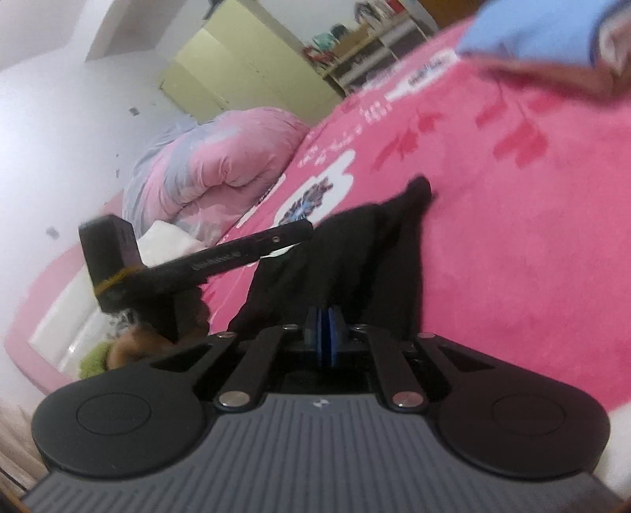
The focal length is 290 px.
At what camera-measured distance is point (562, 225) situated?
116 millimetres

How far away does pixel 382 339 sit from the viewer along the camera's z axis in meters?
0.088

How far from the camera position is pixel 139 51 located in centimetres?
204.0

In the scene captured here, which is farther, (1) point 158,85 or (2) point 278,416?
(1) point 158,85

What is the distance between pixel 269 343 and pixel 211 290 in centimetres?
54.9

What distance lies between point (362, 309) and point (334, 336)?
74 millimetres

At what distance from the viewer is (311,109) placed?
6.854 ft

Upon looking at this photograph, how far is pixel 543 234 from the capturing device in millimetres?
125

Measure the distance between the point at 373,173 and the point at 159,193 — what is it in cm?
81.5

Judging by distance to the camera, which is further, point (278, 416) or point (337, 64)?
point (337, 64)

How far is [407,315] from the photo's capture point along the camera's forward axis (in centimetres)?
15.2

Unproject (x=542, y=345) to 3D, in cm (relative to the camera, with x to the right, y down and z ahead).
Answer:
(9.0, 3.9, 9.1)

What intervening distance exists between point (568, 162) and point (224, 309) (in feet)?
1.509

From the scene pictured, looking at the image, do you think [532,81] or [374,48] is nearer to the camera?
[532,81]

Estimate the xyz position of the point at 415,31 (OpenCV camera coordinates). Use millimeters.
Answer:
(657, -1519, 1576)

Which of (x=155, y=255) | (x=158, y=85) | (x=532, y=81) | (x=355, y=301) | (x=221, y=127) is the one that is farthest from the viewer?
(x=158, y=85)

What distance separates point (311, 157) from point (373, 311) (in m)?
0.629

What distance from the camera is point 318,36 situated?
1915 millimetres

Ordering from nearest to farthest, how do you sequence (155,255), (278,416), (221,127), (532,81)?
(278,416) < (532,81) < (155,255) < (221,127)

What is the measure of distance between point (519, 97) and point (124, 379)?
0.367m

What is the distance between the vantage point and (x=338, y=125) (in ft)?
2.513

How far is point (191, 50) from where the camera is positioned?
6.017 feet

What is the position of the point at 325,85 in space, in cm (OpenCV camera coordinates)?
(3.0, -120.9, 195.4)
